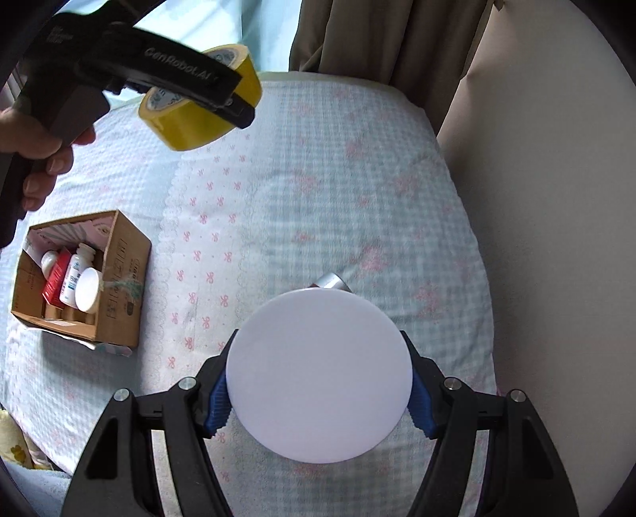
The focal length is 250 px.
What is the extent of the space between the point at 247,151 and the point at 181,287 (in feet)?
0.842

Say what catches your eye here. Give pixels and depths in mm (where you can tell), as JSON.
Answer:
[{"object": "cardboard box", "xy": [126, 286], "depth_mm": 249}, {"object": "white disc", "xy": [318, 376], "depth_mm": 77}, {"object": "silver jar", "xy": [332, 281]}, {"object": "checked bedspread", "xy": [357, 190], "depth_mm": 365}]

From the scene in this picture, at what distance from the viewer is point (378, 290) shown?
0.315 meters

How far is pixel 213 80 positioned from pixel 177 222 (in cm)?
29.2

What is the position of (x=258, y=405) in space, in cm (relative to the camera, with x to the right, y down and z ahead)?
(-2.1, 4.6, 7.4)

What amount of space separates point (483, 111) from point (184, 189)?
703mm

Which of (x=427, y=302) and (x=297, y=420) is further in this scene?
(x=427, y=302)

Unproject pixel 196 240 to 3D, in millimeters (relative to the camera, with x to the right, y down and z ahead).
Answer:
(-179, -47, 324)

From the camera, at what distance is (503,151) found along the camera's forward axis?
386 mm

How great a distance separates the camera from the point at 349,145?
15.70 inches

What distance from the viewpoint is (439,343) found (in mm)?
295

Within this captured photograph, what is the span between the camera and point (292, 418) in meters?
0.073

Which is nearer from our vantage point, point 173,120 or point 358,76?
point 173,120

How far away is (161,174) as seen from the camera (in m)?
0.354

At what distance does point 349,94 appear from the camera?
46.0 centimetres

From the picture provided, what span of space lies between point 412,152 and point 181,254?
1.473 feet

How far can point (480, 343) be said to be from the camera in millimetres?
301

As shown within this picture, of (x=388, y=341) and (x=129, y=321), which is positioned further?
(x=129, y=321)
